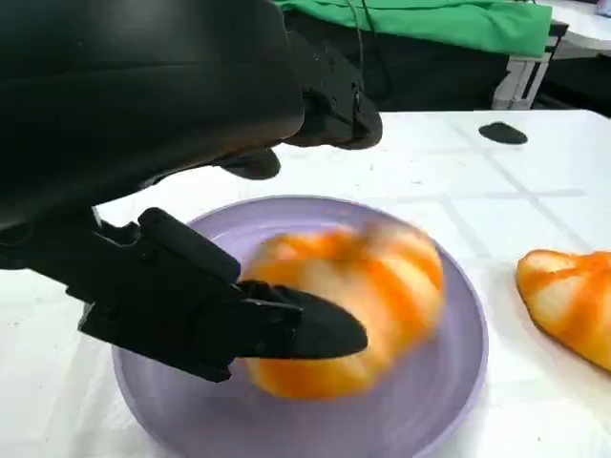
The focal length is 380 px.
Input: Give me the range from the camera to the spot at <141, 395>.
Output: 17.1cm
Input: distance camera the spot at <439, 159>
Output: 41.8cm
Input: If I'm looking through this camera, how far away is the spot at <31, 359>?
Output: 20.6cm
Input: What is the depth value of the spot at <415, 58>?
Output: 66.6cm
